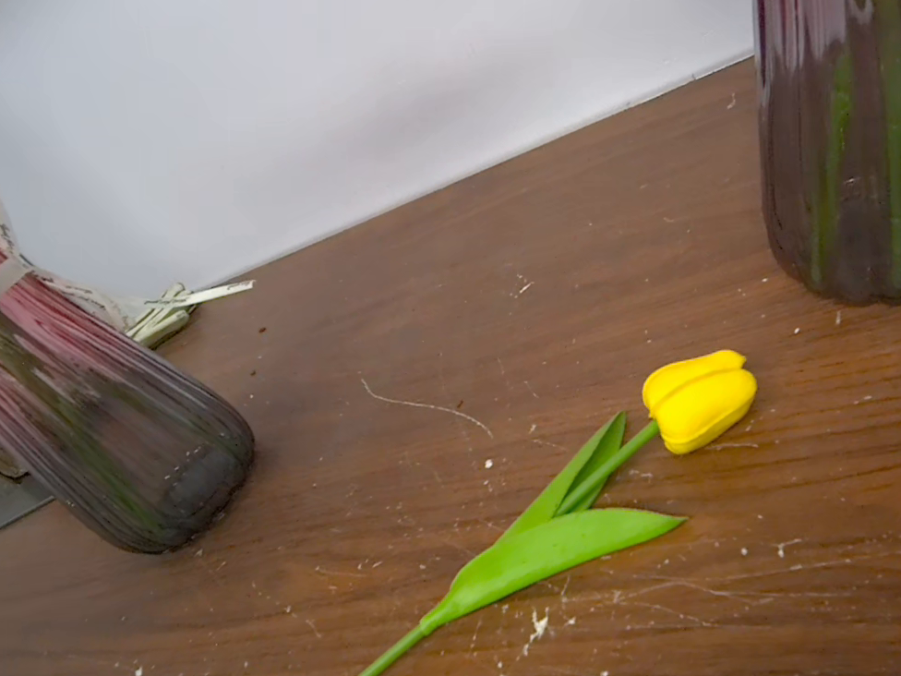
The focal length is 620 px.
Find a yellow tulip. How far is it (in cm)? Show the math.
Position in the image: (700, 392)
Edges: (655, 420), (750, 374)
Apparent span = √((750 − 655)² + (420 − 374)²) = 106 px
Real span ≈ 4.2 cm
Depth = focal length × real span ÷ apparent span = 620 × 4.2 ÷ 106 = 24.6 cm
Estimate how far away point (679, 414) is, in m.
0.253
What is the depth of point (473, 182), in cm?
57.3
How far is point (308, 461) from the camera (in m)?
0.397
